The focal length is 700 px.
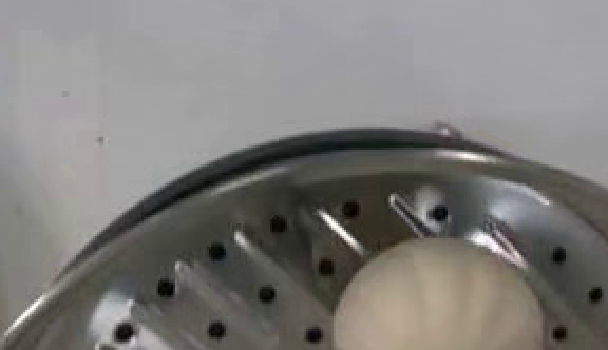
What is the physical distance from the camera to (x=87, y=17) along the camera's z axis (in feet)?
1.318

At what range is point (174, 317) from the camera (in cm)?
27.3

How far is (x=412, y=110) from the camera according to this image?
0.415 meters

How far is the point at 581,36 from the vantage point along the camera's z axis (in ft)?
1.359

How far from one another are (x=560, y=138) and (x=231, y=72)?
203mm

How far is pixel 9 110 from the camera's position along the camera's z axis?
1.330 feet

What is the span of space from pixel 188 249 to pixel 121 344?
49 millimetres

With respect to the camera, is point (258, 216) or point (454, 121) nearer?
point (258, 216)

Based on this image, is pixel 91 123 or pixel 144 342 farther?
pixel 91 123

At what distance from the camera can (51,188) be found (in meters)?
0.412

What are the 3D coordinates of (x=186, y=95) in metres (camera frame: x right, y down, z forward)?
(-0.063, -0.043, 0.409)

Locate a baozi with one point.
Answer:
(438, 332)

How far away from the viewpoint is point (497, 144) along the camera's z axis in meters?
0.421

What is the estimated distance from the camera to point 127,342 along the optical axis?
280 mm

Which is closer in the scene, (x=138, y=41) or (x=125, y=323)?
(x=125, y=323)

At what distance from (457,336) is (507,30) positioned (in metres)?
0.254

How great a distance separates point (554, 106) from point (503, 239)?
17.7 cm

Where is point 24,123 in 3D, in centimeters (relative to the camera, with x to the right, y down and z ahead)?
(-14.8, -2.7, 40.6)
